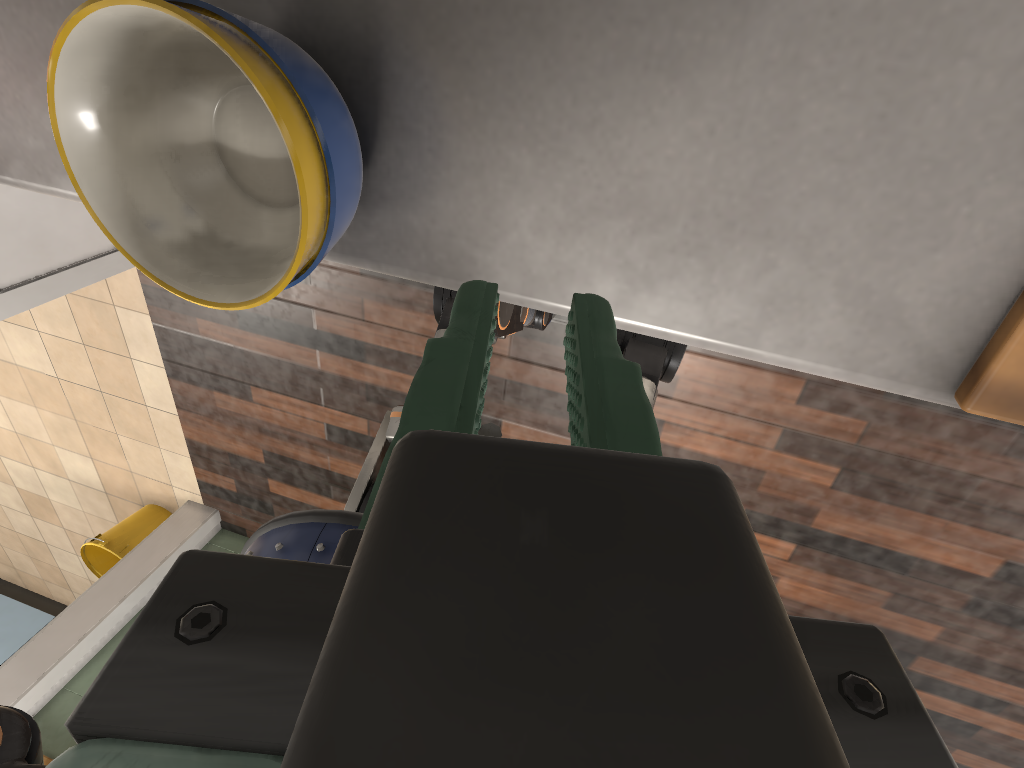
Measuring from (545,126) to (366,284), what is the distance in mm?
1259

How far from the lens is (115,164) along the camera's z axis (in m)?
0.281

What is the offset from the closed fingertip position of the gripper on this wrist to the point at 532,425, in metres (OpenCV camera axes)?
(0.050, 0.135, 1.372)

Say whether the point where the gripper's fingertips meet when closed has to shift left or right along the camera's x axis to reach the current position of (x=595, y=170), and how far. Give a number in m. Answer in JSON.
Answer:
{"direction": "right", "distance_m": 0.036}

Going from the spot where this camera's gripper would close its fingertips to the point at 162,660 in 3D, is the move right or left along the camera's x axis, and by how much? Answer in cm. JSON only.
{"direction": "left", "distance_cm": 3.9}

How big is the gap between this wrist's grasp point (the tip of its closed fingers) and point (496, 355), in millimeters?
1291

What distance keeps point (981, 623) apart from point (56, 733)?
8.427 ft

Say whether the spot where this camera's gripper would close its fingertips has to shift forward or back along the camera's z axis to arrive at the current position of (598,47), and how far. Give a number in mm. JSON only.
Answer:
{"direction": "forward", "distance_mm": 86}

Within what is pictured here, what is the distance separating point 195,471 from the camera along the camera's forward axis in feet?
7.026

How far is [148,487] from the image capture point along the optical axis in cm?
230.3

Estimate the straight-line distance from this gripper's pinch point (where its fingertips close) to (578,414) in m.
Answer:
0.056

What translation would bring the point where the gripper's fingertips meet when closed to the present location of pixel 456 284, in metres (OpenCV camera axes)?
(-0.040, -0.039, 0.172)

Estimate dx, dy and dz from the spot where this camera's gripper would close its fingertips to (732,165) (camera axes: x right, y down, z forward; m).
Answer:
(0.097, -0.081, 0.095)

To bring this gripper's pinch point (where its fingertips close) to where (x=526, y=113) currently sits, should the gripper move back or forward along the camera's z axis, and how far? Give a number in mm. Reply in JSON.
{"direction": "forward", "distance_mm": 110}

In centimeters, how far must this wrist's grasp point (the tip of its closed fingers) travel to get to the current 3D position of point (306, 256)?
14.3

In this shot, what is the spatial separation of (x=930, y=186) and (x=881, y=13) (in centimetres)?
7.4

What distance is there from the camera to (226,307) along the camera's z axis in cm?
28.0

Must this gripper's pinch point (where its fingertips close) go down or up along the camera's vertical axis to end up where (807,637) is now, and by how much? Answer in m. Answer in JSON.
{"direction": "down", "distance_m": 0.049}

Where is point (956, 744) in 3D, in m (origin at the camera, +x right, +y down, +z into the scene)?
(1.331, 1.079, 1.677)

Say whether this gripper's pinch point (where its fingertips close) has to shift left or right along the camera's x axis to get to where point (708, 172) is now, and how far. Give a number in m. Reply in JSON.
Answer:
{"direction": "right", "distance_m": 0.087}
